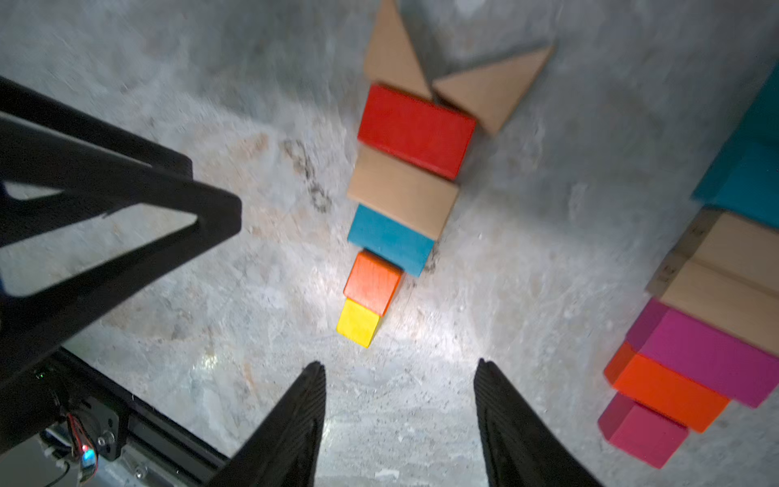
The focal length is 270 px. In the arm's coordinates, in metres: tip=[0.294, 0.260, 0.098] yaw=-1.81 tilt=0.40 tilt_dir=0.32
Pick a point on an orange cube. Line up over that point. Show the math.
Orange cube: at (374, 278)
Going straight down, the gripper lands at: (428, 302)
Error right in the picture ~ -0.030 m
Error up in the picture ~ 0.021 m
Picture right, in the arm's axes = (cos(yaw), sin(yaw)) = (cos(-1.81), sin(-1.81)) = (-0.237, -0.972)
Picture up, in the arm's axes = (-sin(yaw), cos(yaw)) = (0.972, -0.237)
Move = error right * picture right + error up * picture up = -0.030 * (-0.237, -0.972) + 0.021 * (0.972, -0.237) = (0.028, 0.024) m
Target = tip + move = (0.294, 0.260) + (0.028, 0.024) = (0.322, 0.284) m
Distance to move = sqrt(0.028**2 + 0.024**2) = 0.037 m
Lined up before the move (within 0.02 m)? 0.037 >= 0.02, so no
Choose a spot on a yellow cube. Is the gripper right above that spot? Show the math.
Yellow cube: at (358, 323)
Going straight down, the gripper lands at: (428, 302)
Error right in the picture ~ -0.043 m
Error up in the picture ~ -0.009 m
Picture right, in the arm's axes = (cos(yaw), sin(yaw)) = (cos(-1.81), sin(-1.81)) = (-0.237, -0.972)
Picture up, in the arm's axes = (-sin(yaw), cos(yaw)) = (0.972, -0.237)
Move = error right * picture right + error up * picture up = -0.043 * (-0.237, -0.972) + (-0.009) * (0.972, -0.237) = (0.001, 0.044) m
Target = tip + move = (0.294, 0.260) + (0.001, 0.044) = (0.295, 0.304) m
Distance to move = sqrt(0.001**2 + 0.044**2) = 0.044 m
Lined up (within 0.02 m)? 0.044 >= 0.02, so no
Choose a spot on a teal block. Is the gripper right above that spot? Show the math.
Teal block: at (377, 234)
Going straight down, the gripper lands at: (428, 302)
Error right in the picture ~ -0.029 m
Error up in the picture ~ 0.046 m
Picture right, in the arm's axes = (cos(yaw), sin(yaw)) = (cos(-1.81), sin(-1.81)) = (-0.237, -0.972)
Picture up, in the arm's axes = (-sin(yaw), cos(yaw)) = (0.972, -0.237)
Move = error right * picture right + error up * picture up = -0.029 * (-0.237, -0.972) + 0.046 * (0.972, -0.237) = (0.052, 0.017) m
Target = tip + move = (0.294, 0.260) + (0.052, 0.017) = (0.346, 0.277) m
Distance to move = sqrt(0.052**2 + 0.017**2) = 0.055 m
Lined up (within 0.02 m)? 0.055 >= 0.02, so no
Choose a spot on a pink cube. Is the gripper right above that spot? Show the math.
Pink cube: at (637, 430)
Going straight down, the gripper lands at: (428, 302)
Error right in the picture ~ 0.122 m
Error up in the picture ~ -0.057 m
Picture right, in the arm's axes = (cos(yaw), sin(yaw)) = (cos(-1.81), sin(-1.81)) = (-0.237, -0.972)
Picture up, in the arm's axes = (-sin(yaw), cos(yaw)) = (0.972, -0.237)
Move = error right * picture right + error up * picture up = 0.122 * (-0.237, -0.972) + (-0.057) * (0.972, -0.237) = (-0.084, -0.105) m
Target = tip + move = (0.294, 0.260) + (-0.084, -0.105) = (0.210, 0.155) m
Distance to move = sqrt((-0.084)**2 + (-0.105)**2) = 0.134 m
Lined up (within 0.02 m)? 0.134 >= 0.02, so no
